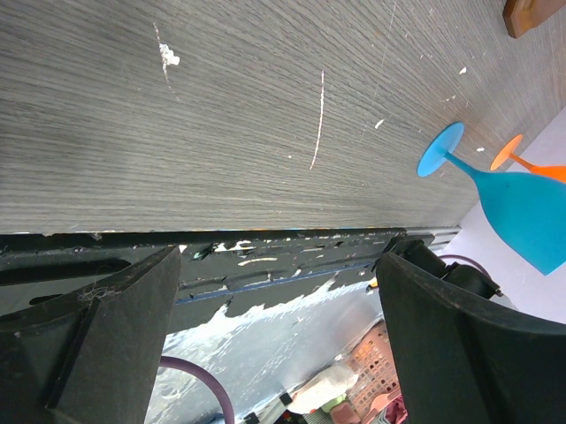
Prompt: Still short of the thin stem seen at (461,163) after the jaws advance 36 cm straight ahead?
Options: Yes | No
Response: No

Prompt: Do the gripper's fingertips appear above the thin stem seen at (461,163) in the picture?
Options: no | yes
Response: no

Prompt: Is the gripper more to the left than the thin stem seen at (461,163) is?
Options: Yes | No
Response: Yes

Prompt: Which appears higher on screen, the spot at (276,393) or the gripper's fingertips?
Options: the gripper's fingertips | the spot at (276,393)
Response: the gripper's fingertips

